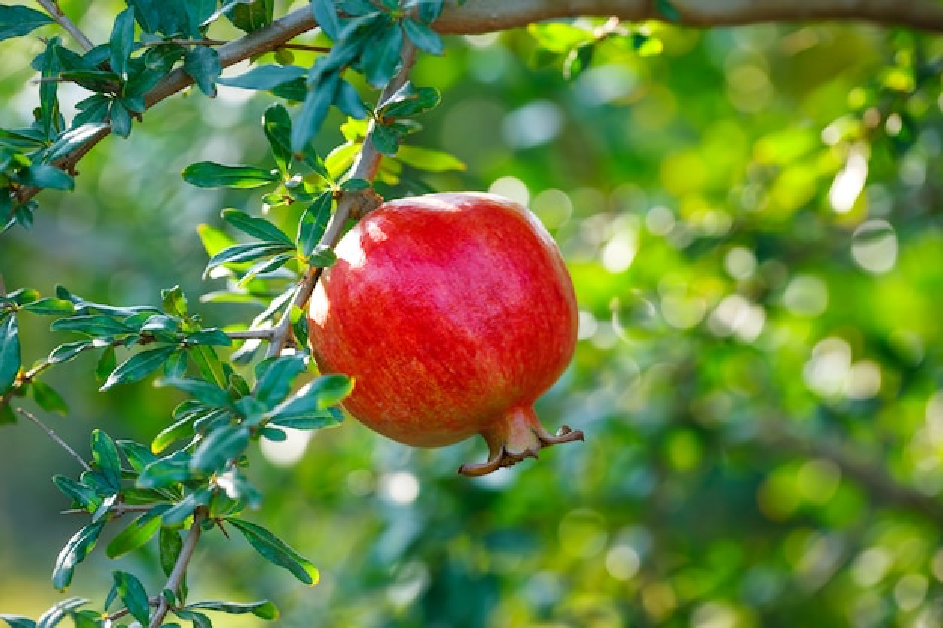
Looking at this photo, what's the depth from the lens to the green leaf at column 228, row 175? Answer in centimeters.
around 58.9 centimeters

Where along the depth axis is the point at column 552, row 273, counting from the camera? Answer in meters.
around 0.600 meters

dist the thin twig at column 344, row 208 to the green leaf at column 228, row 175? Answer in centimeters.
around 4.1 centimeters

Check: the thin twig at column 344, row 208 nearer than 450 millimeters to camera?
no

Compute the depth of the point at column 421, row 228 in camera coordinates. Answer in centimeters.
around 58.2 centimeters

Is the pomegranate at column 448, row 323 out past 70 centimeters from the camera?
no

